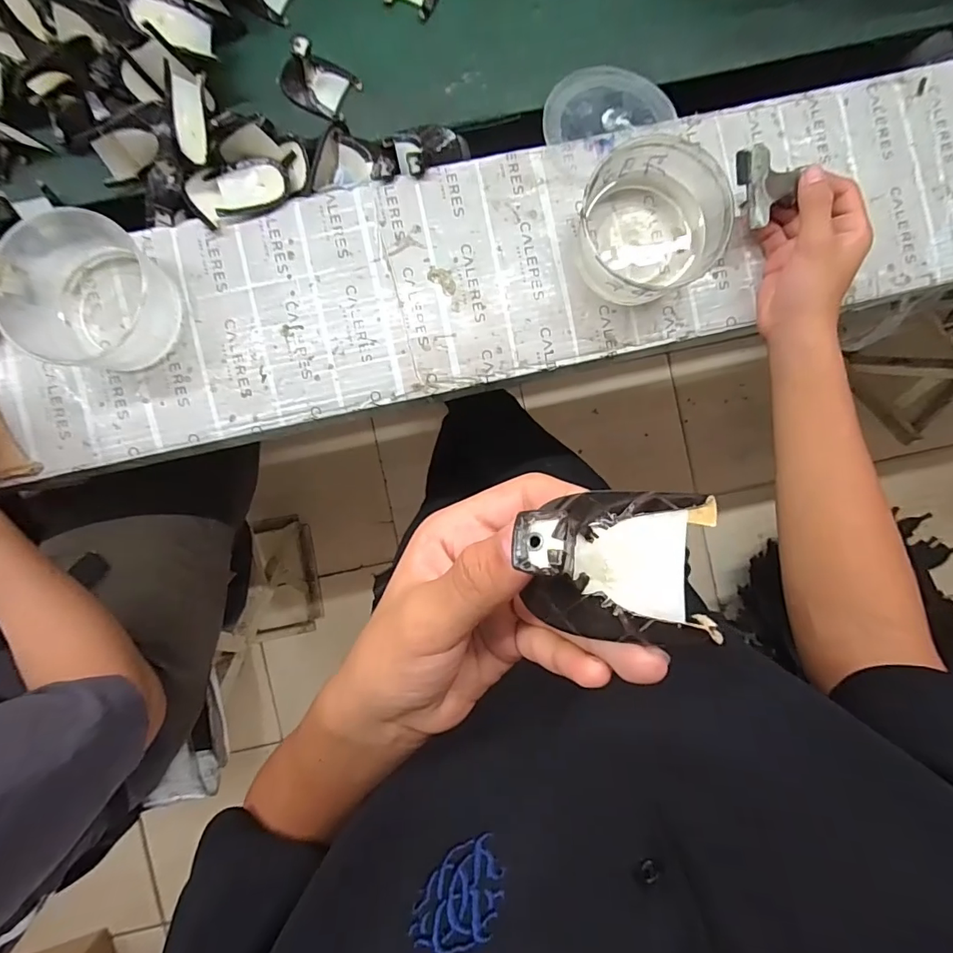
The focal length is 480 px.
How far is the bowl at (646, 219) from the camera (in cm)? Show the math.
Edge pixels: (656, 132), (656, 300)
Actual size ≈ 14.1 cm
Size in the image = 300 − 132 = 168 px
Depth = focal length × actual size / size in the image = 480 × 14.1 / 168 = 40.3 cm
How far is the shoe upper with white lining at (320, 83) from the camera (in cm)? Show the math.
Edge pixels: (292, 38), (359, 91)
Actual size ≈ 7.5 cm
Size in the image = √((359 − 292)² + (91 − 38)²) = 85 px
Depth = focal length × actual size / size in the image = 480 × 7.5 / 85 = 42.4 cm
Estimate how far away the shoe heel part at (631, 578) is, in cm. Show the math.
Edge pixels: (514, 522), (715, 522)
Actual size ≈ 5.9 cm
Size in the image = 715 − 514 = 201 px
Depth = focal length × actual size / size in the image = 480 × 5.9 / 201 = 14.1 cm
